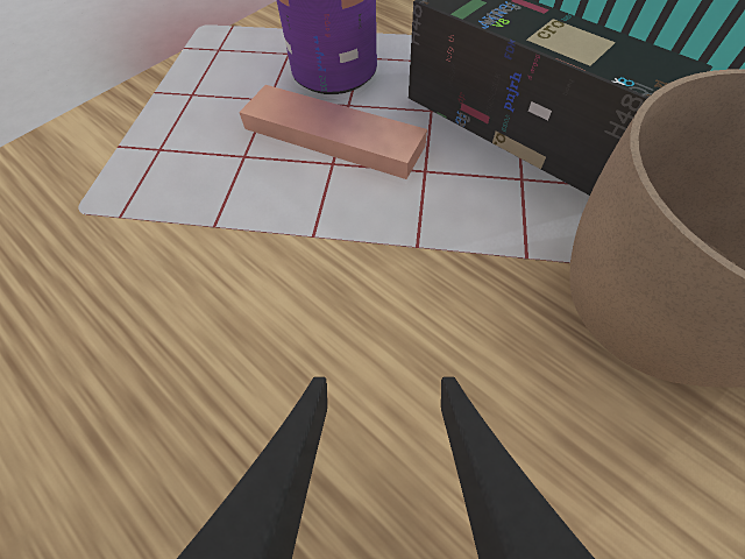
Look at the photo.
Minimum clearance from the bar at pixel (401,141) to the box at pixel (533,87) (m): 0.030
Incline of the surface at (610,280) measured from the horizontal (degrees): 84
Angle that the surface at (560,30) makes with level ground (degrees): 0
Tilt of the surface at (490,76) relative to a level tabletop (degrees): 90
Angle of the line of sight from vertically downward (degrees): 31
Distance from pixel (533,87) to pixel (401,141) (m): 0.079
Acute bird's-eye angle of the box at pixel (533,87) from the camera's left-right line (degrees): 43
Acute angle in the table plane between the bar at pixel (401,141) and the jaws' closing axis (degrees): 24
